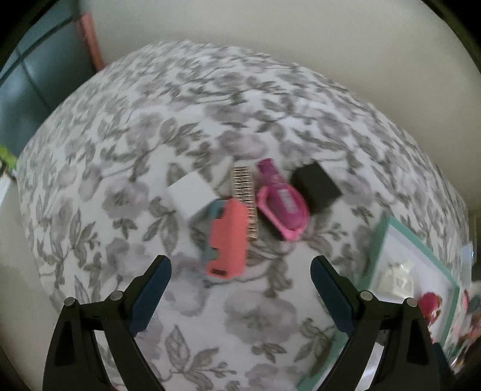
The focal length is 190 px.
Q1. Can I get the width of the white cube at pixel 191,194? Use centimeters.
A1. 4.1 centimeters.

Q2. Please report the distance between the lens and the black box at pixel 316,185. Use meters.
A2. 0.184 meters.

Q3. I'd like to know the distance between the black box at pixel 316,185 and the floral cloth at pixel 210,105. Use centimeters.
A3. 20.5 centimeters.

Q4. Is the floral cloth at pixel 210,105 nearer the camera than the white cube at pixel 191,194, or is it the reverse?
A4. The white cube.

